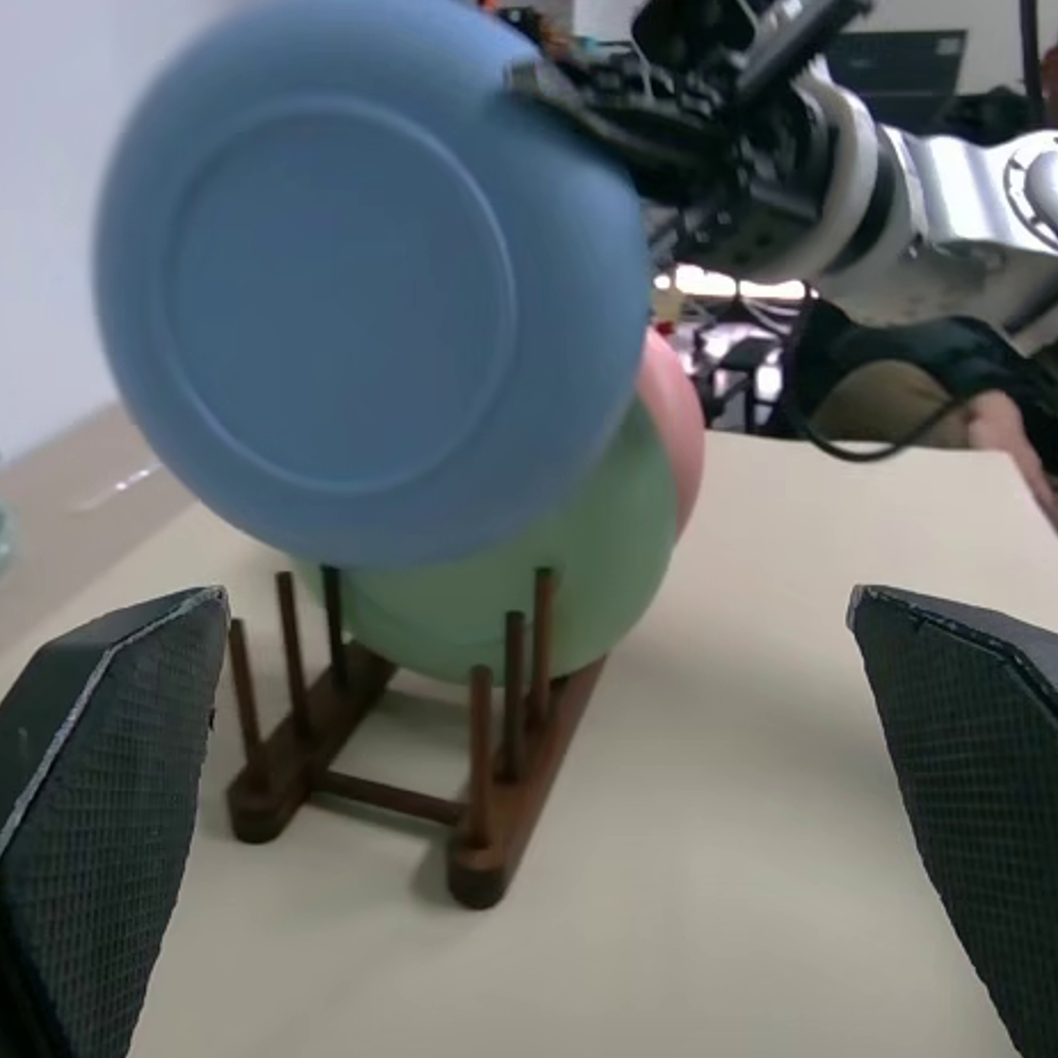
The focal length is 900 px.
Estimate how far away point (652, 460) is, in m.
0.30
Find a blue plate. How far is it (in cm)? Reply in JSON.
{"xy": [481, 261], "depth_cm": 20.6}
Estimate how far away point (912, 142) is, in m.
0.29
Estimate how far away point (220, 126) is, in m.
0.20
